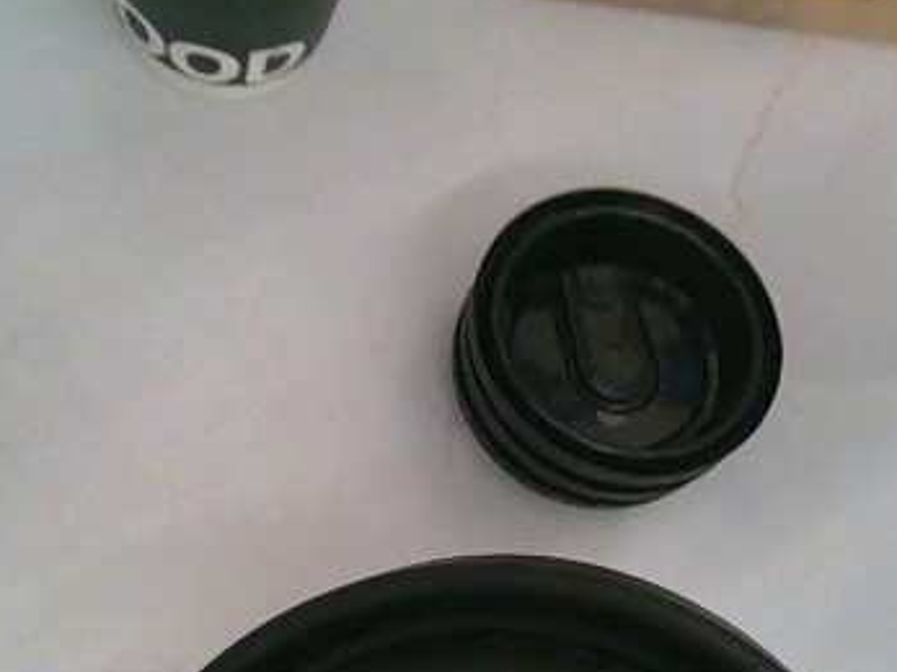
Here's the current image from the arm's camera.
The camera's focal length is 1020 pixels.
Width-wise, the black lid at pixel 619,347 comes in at 93 mm.
